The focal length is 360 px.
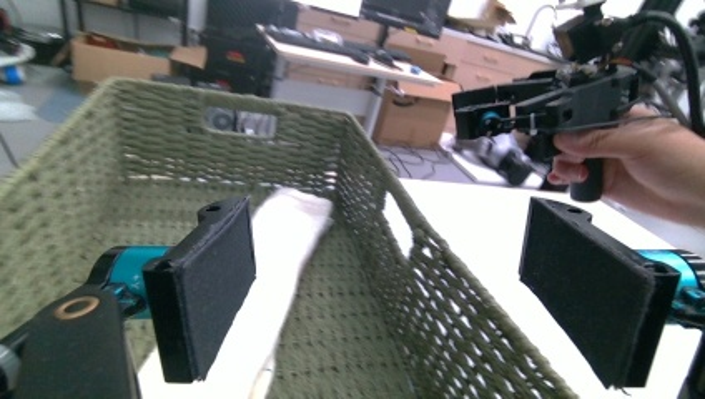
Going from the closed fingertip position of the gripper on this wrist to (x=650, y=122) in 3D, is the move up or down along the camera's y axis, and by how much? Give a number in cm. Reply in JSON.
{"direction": "up", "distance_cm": 6.3}

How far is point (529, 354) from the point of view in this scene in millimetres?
178

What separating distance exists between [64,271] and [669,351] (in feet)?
1.918

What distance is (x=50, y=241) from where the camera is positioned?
0.239 m

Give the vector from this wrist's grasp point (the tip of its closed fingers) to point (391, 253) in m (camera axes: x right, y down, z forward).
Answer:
(0.024, 0.040, 0.204)

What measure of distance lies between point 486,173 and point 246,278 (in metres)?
2.668

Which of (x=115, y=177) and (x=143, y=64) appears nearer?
(x=115, y=177)

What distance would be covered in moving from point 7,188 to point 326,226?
0.269m

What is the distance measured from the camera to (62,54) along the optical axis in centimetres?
240.4

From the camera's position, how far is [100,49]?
2110 millimetres

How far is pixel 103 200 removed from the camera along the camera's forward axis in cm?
34.1

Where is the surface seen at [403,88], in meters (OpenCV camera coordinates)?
(0.337, -0.742, 2.416)

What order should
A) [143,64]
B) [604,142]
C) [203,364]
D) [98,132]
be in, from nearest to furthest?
[203,364], [604,142], [98,132], [143,64]

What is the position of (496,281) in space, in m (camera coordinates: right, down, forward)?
(0.171, 0.098, 0.429)

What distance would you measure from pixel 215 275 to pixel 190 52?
9.307ft

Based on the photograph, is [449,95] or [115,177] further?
[449,95]

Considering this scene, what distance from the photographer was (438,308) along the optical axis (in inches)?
9.65

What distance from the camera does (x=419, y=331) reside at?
0.266 meters

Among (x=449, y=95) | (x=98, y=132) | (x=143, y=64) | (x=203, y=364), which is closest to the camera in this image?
(x=203, y=364)

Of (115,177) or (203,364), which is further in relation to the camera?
(115,177)

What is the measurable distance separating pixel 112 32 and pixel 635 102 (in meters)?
3.337

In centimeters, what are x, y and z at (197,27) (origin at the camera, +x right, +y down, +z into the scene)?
(-115.2, -127.5, 265.2)

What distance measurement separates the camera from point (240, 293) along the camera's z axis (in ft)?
0.296

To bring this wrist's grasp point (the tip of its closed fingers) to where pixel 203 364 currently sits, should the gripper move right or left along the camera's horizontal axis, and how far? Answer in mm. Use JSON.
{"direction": "left", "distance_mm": 39}

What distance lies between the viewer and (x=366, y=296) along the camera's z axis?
1.126 feet

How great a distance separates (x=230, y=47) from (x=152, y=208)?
2501 mm

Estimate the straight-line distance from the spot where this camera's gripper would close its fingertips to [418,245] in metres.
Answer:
0.165
